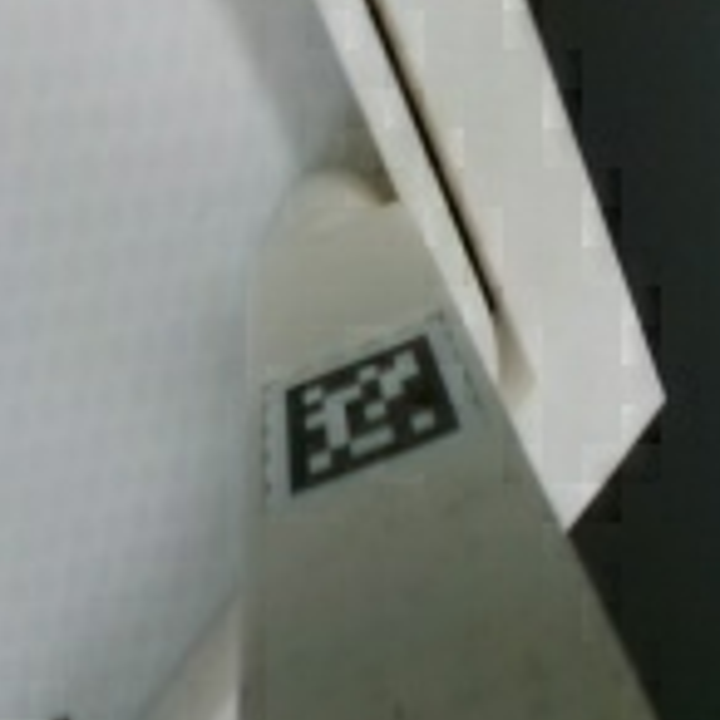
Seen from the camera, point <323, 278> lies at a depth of 13 centimeters.
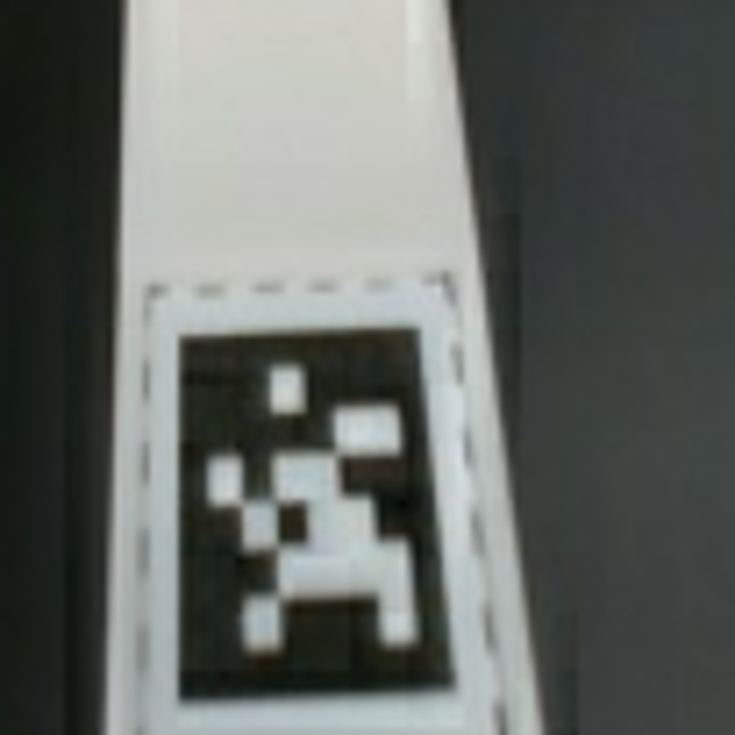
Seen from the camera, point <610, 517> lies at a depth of 23 centimeters.
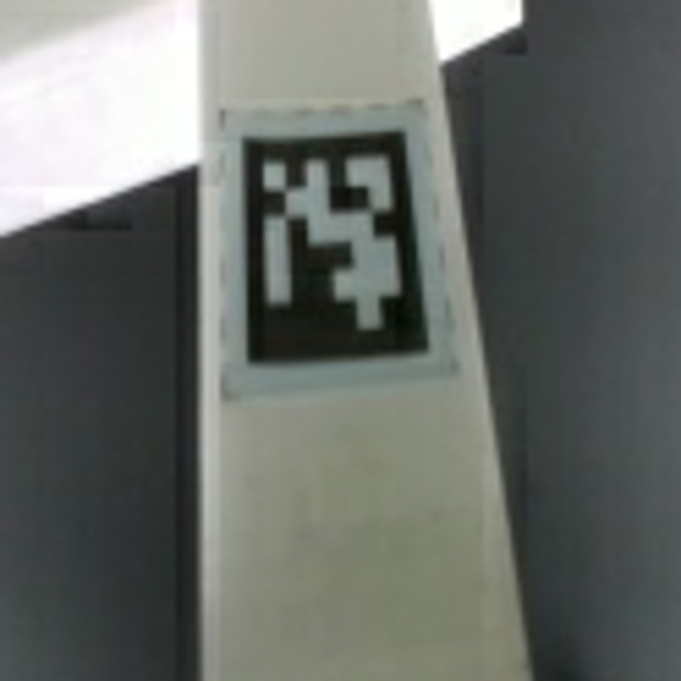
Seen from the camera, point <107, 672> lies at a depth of 35 centimeters.
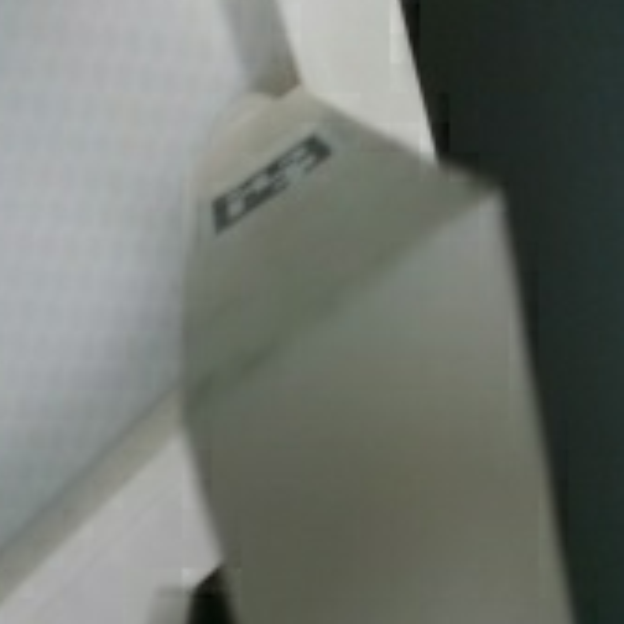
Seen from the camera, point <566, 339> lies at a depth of 20 centimeters.
